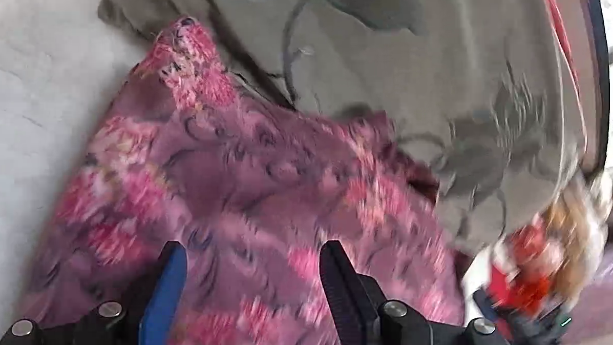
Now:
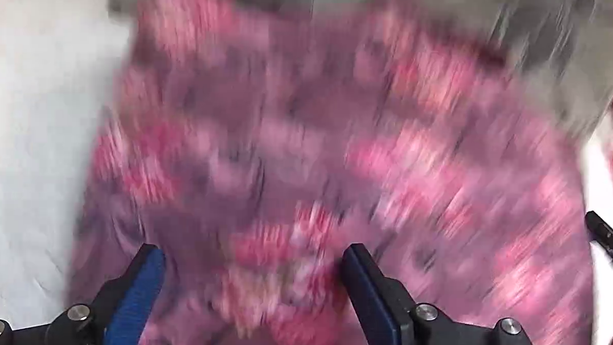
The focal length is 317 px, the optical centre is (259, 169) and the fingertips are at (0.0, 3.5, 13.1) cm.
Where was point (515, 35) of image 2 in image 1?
[446, 172]
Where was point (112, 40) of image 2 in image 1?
[96, 49]
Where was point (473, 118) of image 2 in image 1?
[394, 233]
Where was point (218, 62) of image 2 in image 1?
[207, 134]
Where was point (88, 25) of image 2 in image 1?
[75, 12]
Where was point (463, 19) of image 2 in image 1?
[410, 152]
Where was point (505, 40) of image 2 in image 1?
[438, 174]
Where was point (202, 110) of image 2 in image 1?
[177, 185]
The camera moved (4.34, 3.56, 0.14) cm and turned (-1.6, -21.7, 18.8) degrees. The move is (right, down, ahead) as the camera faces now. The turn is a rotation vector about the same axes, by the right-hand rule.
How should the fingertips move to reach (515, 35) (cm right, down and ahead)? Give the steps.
Same point in image 1: (446, 172)
Lens distortion: too large to triangulate
Depth by eye ≈ 18.4 cm
Right of the camera ≈ 21.7 cm
Down from the camera ≈ -11.4 cm
From the fingertips = (right, down, depth) − fingertips = (21.7, -11.4, 18.4) − (0.0, 3.5, 13.1) = (21.7, -14.9, 5.3) cm
Between the fingers? no
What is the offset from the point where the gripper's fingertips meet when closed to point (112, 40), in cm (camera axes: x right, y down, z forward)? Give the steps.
Same point in image 1: (96, 49)
Lens distortion: large, but it mostly cancels out here
Without the rotation = (96, 49) rotated by (1.6, 21.7, -18.8) degrees = (199, 89)
Shift in x = 199 − 112 = 87 px
Pixels from centre = 199 − 259 = -60 px
Depth = (focal length × move right − pixels from centre × move ahead) ÷ shift = (317 × 4.34 − (-60) × 0.14) ÷ 87 = (1375.78 − (-8.4)) ÷ 87 = 1384.18 ÷ 87 = 15.9 cm
Right of the camera ≈ -8.5 cm
Down from the camera ≈ -7.5 cm
From the fingertips = (right, down, depth) − fingertips = (-8.5, -7.5, 15.9) − (0.0, 3.5, 13.1) = (-8.5, -11.0, 2.8) cm
Between the fingers? no
